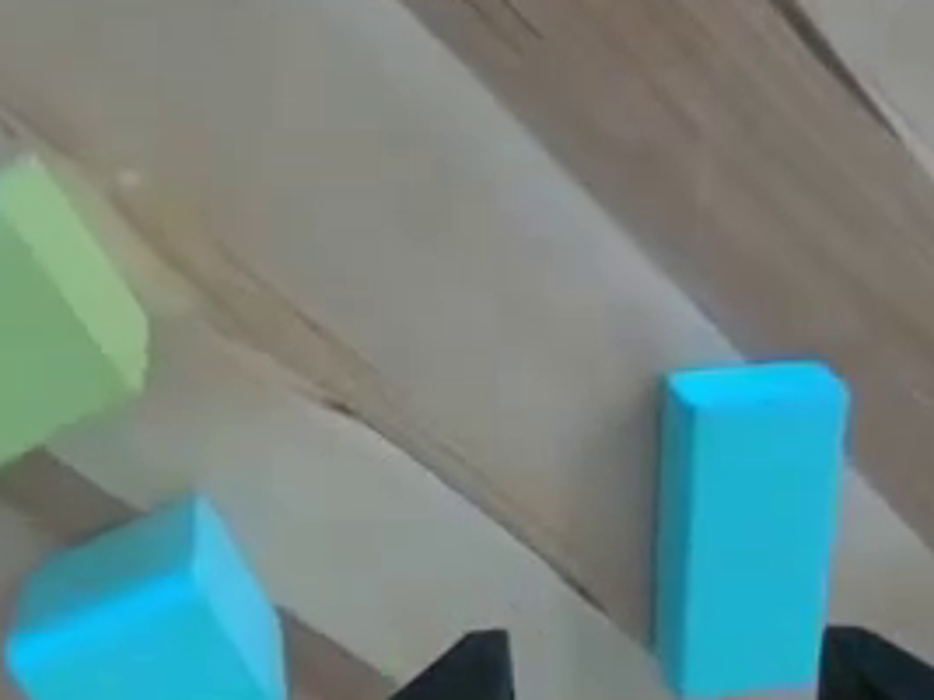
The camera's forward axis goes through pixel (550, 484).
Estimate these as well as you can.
Input: In inches, what is the displacement from the camera's optical center to the teal bar? Use the axes x right, y down, z forward.
Output: (1.2, 0.3, 7.9)
